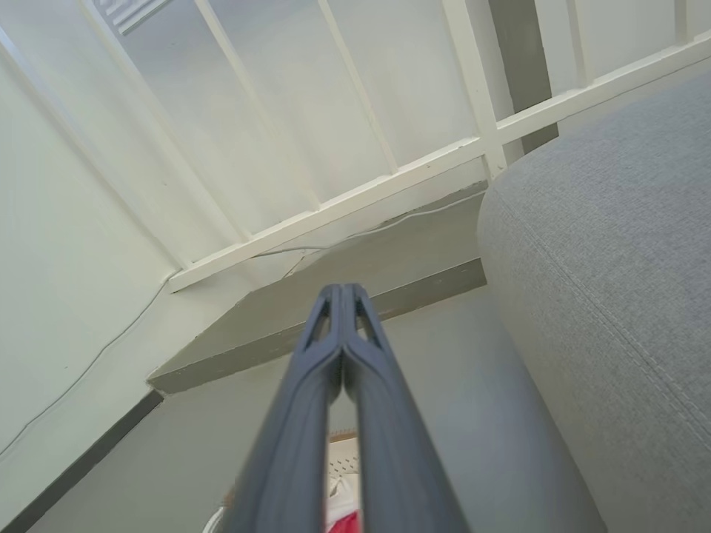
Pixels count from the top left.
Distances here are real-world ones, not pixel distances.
How much is the distance from point [584, 363] to point [97, 197]? No need to be exact.
Answer: Approx. 95 cm.
How much is the distance from point [526, 254] to point [378, 290]? No need to be exact.
Answer: Approx. 46 cm.
How much is the distance from point [308, 269] to point [112, 203]? No need to be exact.
Answer: Approx. 52 cm.
Quick one: depth of point [112, 203]? No need to be exact.
Answer: Approx. 81 cm.
